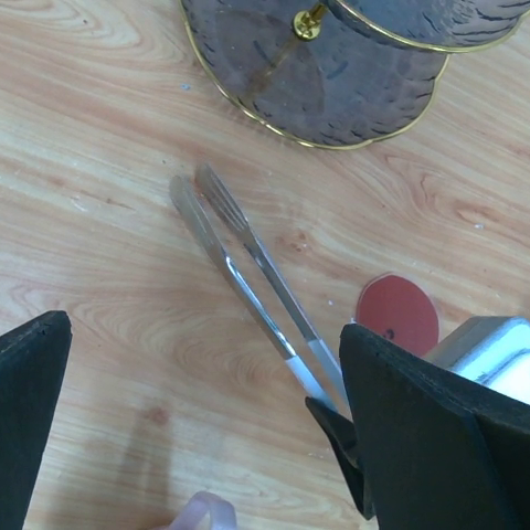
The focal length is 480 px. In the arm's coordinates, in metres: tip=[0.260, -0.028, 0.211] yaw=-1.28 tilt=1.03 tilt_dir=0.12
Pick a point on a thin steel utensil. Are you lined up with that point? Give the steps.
Thin steel utensil: at (186, 201)
Spot straight below the gripper: (130, 331)
Gap right in the picture ≈ 0.037 m
Gap up in the picture ≈ 0.098 m
Picture right, in the arm's axes = (cos(yaw), sin(yaw)) = (cos(-1.28), sin(-1.28)) = (0.287, -0.958)
Picture up, in the arm's axes = (-sin(yaw), cos(yaw)) = (0.958, 0.287)
Move = gap right · picture right + gap up · picture up = 0.037 · (0.287, -0.958) + 0.098 · (0.958, 0.287) = (0.105, -0.007) m
New position = tip + move = (0.260, -0.028) + (0.105, -0.007) = (0.365, -0.035) m
Length of the move = √(0.105² + (-0.007)²) = 0.105 m
Lined up (within 0.02 m)? 0.105 ≥ 0.02, so no
